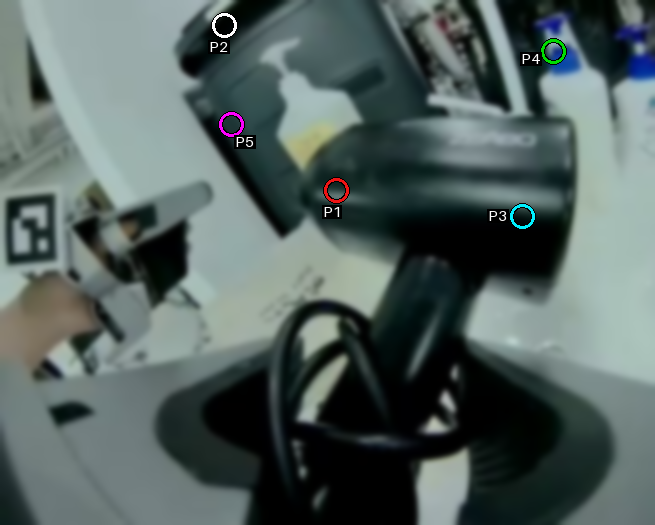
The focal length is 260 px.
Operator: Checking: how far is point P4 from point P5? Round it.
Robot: 71 cm
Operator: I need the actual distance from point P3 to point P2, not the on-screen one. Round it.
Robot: 69 cm
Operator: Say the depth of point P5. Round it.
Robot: 64 cm
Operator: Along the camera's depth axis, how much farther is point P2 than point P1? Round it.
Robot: 32 cm
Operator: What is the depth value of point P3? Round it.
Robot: 7 cm
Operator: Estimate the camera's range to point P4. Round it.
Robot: 13 cm
